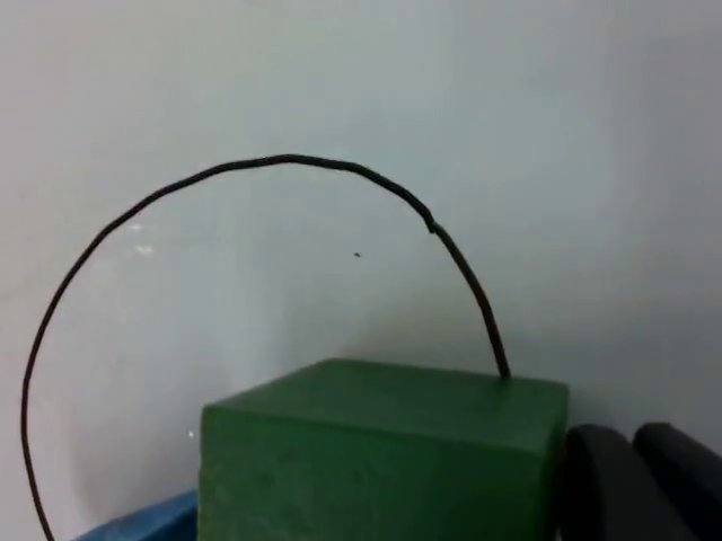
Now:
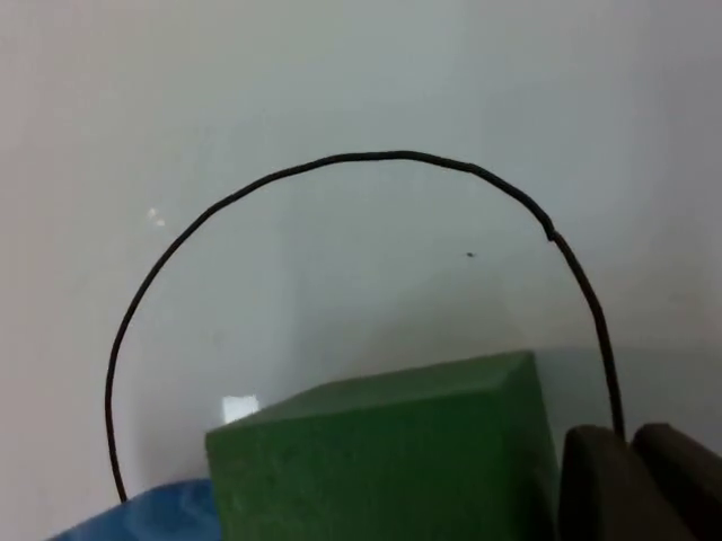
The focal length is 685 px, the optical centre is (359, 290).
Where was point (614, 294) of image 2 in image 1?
[500, 283]
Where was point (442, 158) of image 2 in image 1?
[325, 159]
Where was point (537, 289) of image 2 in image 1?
[427, 283]
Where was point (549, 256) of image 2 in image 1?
[436, 249]
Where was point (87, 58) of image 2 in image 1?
out of view
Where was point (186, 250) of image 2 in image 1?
[85, 274]
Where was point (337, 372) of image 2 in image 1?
[242, 386]
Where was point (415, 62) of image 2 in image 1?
[290, 64]
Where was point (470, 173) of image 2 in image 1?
[353, 171]
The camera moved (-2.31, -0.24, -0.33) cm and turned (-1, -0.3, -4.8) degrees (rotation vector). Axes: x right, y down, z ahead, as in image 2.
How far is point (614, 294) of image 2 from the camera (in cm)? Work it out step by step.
Match in image 1: (500, 283)
Lens distortion: small
With the camera's turn undone = (500, 283) rotated by (1, 0.3, 4.8) degrees = (504, 283)
Parallax in x = 504 − 614 = -110 px
Pixels from centre = 504 − 359 = 145 px
Depth = (focal length × move right − pixels from centre × move ahead) ÷ parallax = (685 × (-2.31) − 145 × (-0.33)) ÷ (-110) = (-1582.35 − (-47.85)) ÷ (-110) = -1534.5 ÷ (-110) = 13.9 cm
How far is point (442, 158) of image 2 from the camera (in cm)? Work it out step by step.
Match in image 1: (325, 159)
Lens distortion: small
With the camera's turn undone = (325, 159) rotated by (1, 0.3, 4.8) degrees = (340, 144)
Parallax in x = 340 − 442 = -102 px
Pixels from centre = 340 − 359 = -19 px
Depth = (focal length × move right − pixels from centre × move ahead) ÷ parallax = (685 × (-2.31) − (-19) × (-0.33)) ÷ (-102) = (-1582.35 − 6.27) ÷ (-102) = -1588.62 ÷ (-102) = 15.6 cm
